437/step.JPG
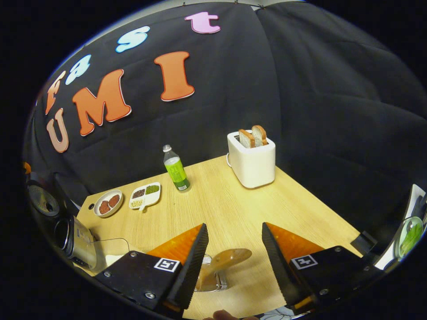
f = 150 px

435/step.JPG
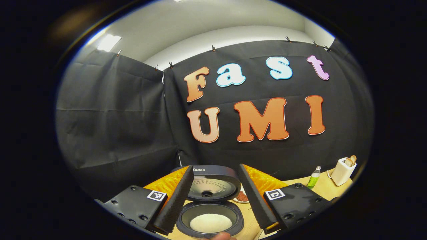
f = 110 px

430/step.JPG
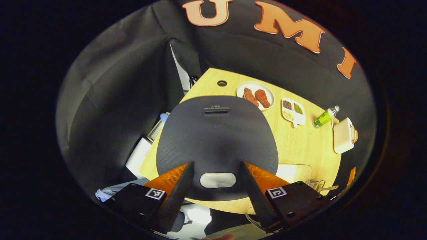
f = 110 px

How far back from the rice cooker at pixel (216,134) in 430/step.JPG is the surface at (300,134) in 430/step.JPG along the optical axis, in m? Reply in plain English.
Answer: Along the optical axis, the surface at (300,134) in 430/step.JPG is offset behind the rice cooker at pixel (216,134) in 430/step.JPG by 0.219 m.
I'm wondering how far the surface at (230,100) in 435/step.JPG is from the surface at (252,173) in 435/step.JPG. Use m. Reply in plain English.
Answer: As the crow flies, the surface at (252,173) in 435/step.JPG to the surface at (230,100) in 435/step.JPG is 0.712 m.
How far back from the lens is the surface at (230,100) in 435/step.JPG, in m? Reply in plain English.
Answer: The surface at (230,100) in 435/step.JPG is at a depth of 0.778 m.
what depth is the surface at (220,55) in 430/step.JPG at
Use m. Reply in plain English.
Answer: The depth of the surface at (220,55) in 430/step.JPG is 0.599 m.
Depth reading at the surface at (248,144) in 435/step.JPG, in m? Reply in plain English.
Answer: The surface at (248,144) in 435/step.JPG is at a depth of 0.728 m.
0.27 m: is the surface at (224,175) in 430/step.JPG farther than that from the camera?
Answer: No.
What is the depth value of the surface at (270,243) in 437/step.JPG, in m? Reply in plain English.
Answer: The camera sees the surface at (270,243) in 437/step.JPG at a depth of 0.099 m.
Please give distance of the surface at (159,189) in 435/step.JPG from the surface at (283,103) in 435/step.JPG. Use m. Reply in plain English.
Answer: The estimated distance from the surface at (283,103) in 435/step.JPG to the surface at (159,189) in 435/step.JPG is 0.763 m.
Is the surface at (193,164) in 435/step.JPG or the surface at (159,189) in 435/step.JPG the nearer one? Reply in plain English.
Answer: In the comparison between the surface at (193,164) in 435/step.JPG and the surface at (159,189) in 435/step.JPG, the closer to the camera is the surface at (159,189) in 435/step.JPG.
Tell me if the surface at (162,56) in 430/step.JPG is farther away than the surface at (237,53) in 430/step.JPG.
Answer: Yes.
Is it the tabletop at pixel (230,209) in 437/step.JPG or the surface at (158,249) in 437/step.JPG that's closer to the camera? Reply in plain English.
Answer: Between the tabletop at pixel (230,209) in 437/step.JPG and the surface at (158,249) in 437/step.JPG, the one that comes first in depth is the surface at (158,249) in 437/step.JPG.
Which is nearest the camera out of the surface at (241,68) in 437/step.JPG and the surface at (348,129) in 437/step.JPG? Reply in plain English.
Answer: Of the surface at (241,68) in 437/step.JPG and the surface at (348,129) in 437/step.JPG, the camera is closer to the surface at (348,129) in 437/step.JPG.
